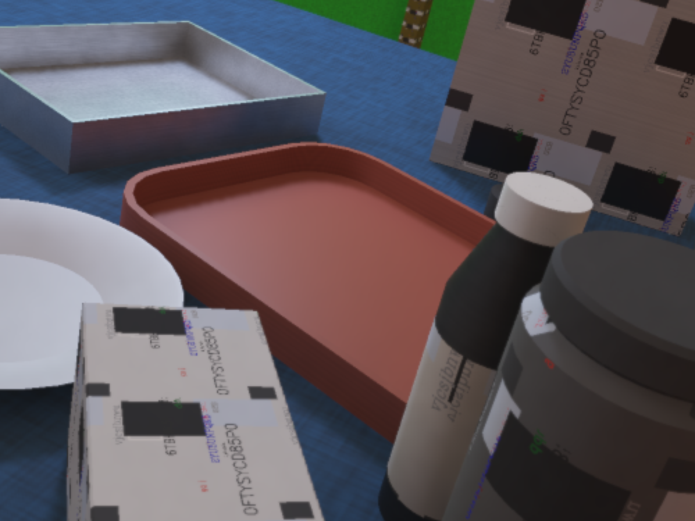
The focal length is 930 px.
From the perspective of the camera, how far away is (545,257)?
30.7cm

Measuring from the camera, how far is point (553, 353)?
0.826 feet

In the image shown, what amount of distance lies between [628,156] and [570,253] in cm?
46.0

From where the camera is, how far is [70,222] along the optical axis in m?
0.487

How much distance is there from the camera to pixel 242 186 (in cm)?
60.5

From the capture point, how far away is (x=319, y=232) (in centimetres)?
57.1

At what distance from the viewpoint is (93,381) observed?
289 millimetres

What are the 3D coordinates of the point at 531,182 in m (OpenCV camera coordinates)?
(0.062, -0.026, 0.314)

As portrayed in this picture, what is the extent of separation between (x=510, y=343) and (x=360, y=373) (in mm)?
147

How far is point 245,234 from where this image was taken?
54.7 centimetres

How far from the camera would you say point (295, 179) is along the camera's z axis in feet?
2.080

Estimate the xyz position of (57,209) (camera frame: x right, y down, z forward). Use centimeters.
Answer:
(-15.4, -2.7, 49.2)

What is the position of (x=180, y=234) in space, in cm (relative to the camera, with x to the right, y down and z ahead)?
(-9.6, -1.5, 52.9)

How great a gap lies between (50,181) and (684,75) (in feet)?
1.446

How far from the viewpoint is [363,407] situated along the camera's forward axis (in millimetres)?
417
